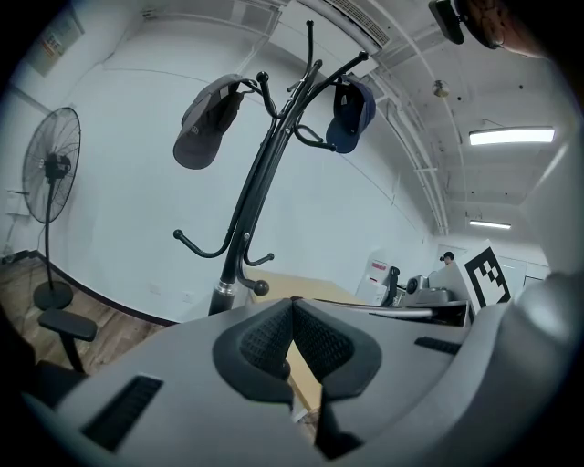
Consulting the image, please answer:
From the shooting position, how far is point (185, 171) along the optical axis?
82.6 centimetres

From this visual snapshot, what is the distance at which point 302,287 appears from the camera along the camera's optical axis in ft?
3.672

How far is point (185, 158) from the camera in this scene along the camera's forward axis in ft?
0.783

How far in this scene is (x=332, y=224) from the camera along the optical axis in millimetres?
1455

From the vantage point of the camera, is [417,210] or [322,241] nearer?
[322,241]

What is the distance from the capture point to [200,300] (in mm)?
1005

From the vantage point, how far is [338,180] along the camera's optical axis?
1411 millimetres

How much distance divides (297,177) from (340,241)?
86.2 centimetres

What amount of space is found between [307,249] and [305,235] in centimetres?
14.7

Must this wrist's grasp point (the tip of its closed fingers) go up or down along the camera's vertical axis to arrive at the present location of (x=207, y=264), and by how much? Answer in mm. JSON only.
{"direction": "down", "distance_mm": 213}

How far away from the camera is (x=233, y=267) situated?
0.262 m

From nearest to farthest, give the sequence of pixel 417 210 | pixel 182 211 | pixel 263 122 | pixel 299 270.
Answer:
pixel 182 211
pixel 263 122
pixel 299 270
pixel 417 210

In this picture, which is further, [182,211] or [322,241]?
[322,241]

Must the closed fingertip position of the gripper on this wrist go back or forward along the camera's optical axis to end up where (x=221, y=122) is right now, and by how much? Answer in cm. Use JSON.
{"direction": "forward", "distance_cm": 18.8}

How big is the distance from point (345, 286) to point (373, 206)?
1.159m

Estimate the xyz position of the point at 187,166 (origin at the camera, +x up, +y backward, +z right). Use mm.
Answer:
(150, -251, -238)

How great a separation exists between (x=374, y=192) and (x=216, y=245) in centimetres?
197.6

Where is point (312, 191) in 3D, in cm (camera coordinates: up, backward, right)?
(39.8, -129.5, 19.1)

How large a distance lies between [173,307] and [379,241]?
2.614 metres

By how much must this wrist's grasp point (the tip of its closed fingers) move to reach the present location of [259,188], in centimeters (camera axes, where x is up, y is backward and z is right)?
(14.4, -16.2, -7.6)

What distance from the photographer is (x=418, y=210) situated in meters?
2.524

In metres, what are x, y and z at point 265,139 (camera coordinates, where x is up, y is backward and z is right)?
(0.210, -0.273, -0.060)

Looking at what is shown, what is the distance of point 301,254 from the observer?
4.417 feet

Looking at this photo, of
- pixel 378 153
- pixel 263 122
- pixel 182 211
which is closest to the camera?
pixel 182 211

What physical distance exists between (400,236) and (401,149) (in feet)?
5.401

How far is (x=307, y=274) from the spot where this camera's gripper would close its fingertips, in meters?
1.363

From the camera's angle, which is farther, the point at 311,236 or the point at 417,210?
the point at 417,210
